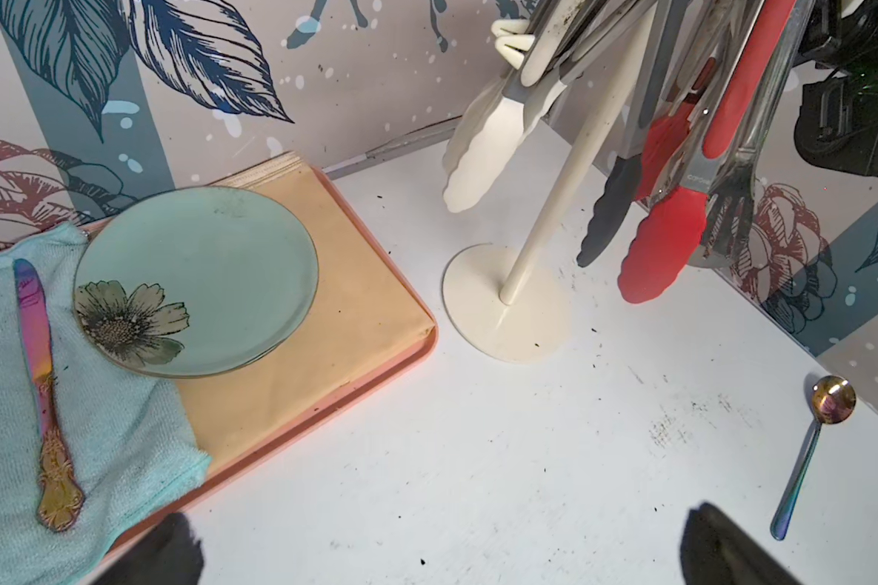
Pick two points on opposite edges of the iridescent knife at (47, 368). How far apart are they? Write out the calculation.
Physical size ~ 20.1 cm
Edge pixels: (38, 273), (63, 530)
Apparent size = sqrt((63 - 38)**2 + (530 - 273)**2) = 258 px
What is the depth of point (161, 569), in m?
0.085
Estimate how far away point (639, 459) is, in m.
0.456
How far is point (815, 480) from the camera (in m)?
0.482
